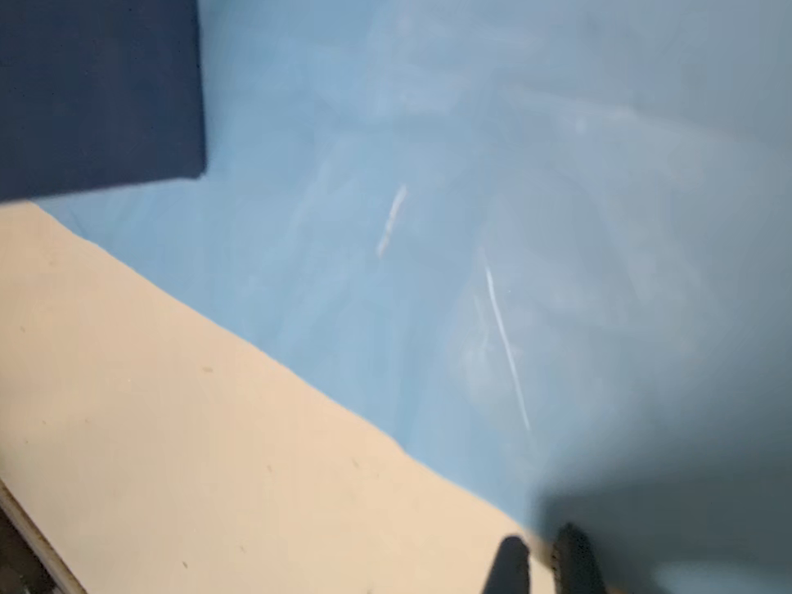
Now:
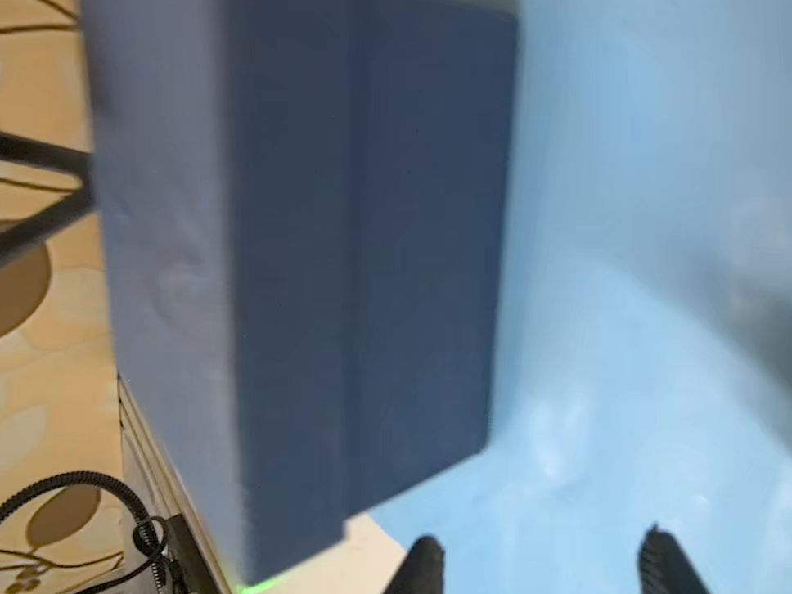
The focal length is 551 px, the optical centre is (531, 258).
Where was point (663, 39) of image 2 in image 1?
out of view
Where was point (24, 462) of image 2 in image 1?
out of view
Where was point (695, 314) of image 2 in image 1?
out of view
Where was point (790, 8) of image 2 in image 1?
out of view
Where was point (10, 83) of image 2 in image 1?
out of view
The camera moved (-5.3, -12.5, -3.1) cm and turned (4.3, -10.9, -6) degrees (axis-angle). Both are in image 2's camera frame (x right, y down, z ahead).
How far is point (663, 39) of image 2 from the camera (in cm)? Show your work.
In image 1: out of view, so can't triangulate
Depth by eye ≈ 11.5 cm
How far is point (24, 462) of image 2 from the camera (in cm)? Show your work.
In image 1: out of view, so can't triangulate
Depth by eye ≈ 59.3 cm
